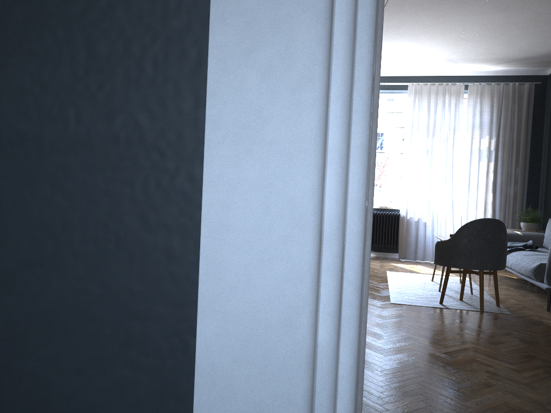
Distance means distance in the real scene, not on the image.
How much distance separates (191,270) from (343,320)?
11 centimetres

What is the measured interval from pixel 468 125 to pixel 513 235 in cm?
202

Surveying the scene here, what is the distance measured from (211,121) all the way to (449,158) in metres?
7.58

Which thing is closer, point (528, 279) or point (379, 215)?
point (528, 279)

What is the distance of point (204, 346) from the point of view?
31cm

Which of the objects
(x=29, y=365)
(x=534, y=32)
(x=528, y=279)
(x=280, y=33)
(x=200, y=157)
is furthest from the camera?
(x=534, y=32)

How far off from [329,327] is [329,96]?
5.9 inches

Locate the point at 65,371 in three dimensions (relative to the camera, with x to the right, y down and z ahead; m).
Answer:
(-0.16, 0.12, 0.37)

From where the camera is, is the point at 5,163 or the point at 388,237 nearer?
the point at 5,163

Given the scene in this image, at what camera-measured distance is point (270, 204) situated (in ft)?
0.99

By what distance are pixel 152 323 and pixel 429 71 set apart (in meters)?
7.98

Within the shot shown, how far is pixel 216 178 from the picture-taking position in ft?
1.02

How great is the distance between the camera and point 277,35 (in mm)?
299

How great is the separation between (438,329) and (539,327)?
2.84 ft

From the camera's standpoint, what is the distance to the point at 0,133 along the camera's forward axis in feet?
1.24

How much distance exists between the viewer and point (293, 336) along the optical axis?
0.30 m

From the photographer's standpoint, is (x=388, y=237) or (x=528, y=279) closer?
(x=528, y=279)

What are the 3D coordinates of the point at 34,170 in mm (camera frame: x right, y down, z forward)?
(-188, -34, 373)

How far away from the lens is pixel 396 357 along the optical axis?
279 cm

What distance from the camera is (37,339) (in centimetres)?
38

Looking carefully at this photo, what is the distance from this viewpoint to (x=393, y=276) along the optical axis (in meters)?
5.80

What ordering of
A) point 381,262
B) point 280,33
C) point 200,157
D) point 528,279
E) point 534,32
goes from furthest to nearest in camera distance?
1. point 381,262
2. point 534,32
3. point 528,279
4. point 200,157
5. point 280,33

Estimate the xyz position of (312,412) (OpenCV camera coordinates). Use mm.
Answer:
(25, 130, 314)
